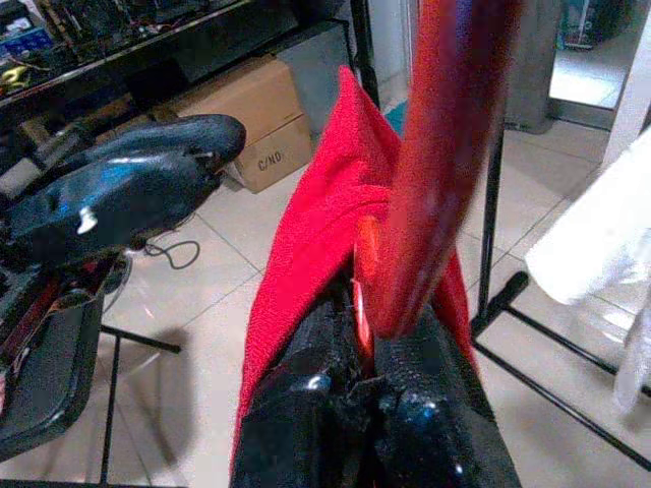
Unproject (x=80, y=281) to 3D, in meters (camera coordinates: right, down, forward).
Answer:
(-0.080, 0.015, 0.137)

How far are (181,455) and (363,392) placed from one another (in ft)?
3.488

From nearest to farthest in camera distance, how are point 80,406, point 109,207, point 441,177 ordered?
point 441,177
point 109,207
point 80,406

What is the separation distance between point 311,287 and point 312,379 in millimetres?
21

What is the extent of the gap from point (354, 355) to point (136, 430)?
1.174m

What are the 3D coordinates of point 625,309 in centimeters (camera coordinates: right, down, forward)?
(67.4, 16.3, 90.9)

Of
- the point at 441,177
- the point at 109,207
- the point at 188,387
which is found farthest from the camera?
the point at 188,387

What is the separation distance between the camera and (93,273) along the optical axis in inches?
5.51

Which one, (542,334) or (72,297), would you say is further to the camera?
(542,334)

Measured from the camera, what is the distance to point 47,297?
0.130 meters

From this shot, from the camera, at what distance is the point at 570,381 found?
2.710 feet

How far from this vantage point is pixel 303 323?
0.071m

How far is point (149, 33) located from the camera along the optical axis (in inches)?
51.23

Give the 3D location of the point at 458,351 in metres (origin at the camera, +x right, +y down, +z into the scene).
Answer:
(0.022, 0.019, 0.068)

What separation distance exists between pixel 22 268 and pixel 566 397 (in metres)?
0.945

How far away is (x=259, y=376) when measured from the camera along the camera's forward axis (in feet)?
0.238

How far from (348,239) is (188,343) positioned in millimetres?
1216

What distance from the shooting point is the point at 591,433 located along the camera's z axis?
2.495 ft

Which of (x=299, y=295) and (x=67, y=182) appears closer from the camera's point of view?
(x=299, y=295)

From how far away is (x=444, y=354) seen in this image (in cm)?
6.4

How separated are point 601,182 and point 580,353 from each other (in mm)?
599

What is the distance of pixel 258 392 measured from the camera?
62mm

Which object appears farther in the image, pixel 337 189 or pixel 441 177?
pixel 337 189
